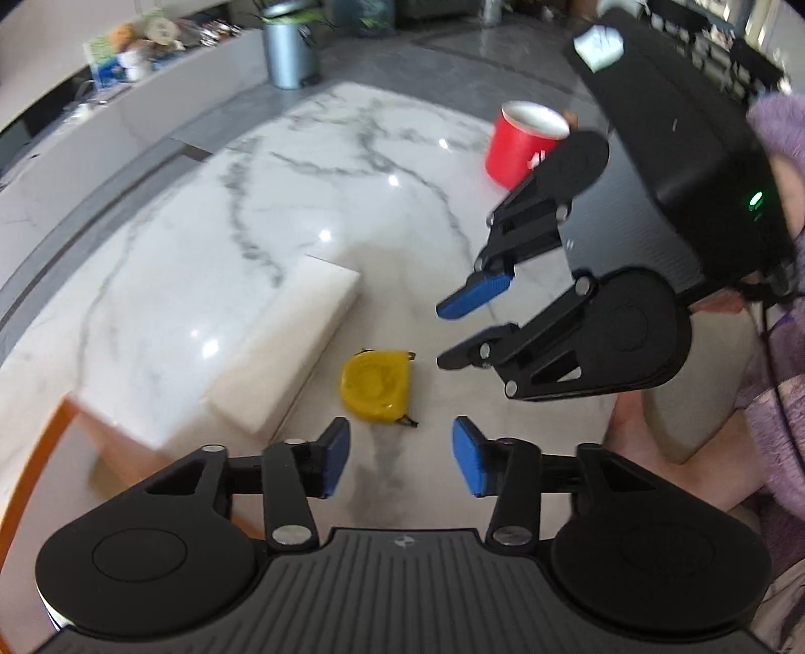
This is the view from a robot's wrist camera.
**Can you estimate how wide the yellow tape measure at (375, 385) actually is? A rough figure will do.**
5 cm

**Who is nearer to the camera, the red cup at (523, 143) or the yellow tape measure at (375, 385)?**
the yellow tape measure

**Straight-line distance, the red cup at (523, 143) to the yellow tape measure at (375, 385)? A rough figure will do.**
28 cm

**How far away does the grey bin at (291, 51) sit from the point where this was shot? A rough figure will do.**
127 cm

